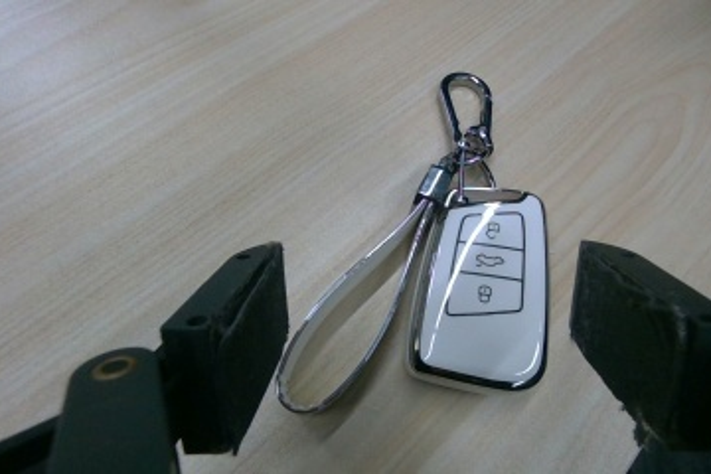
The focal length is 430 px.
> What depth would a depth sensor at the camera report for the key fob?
Roughly 12.6 cm from the viewpoint.
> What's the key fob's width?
About 3.9 cm.
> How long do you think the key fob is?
About 6.5 cm.
